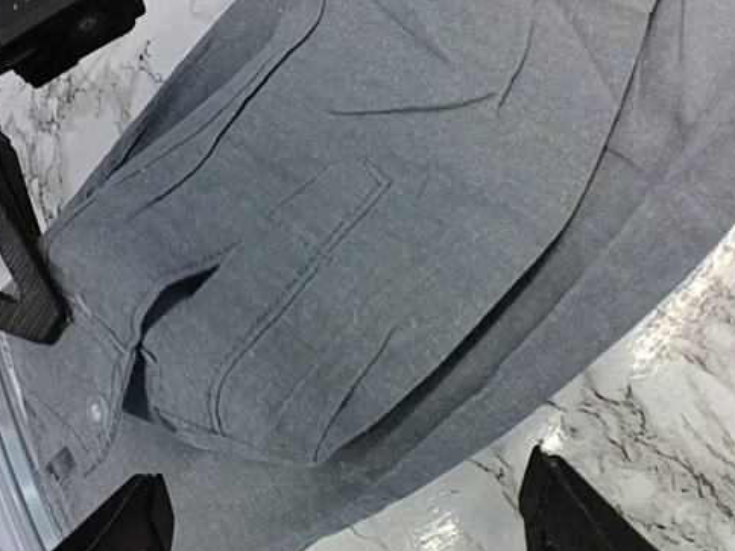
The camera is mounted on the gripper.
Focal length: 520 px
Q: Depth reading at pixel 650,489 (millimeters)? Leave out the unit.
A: 137
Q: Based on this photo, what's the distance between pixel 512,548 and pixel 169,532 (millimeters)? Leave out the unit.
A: 111
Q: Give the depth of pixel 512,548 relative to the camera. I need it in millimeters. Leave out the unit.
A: 152
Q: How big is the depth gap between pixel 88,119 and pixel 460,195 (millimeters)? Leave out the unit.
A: 137
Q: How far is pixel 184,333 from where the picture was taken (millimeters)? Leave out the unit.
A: 137
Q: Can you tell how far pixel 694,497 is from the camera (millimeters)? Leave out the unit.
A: 131
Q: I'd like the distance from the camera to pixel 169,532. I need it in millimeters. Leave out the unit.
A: 94
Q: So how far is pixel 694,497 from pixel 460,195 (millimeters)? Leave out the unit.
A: 122
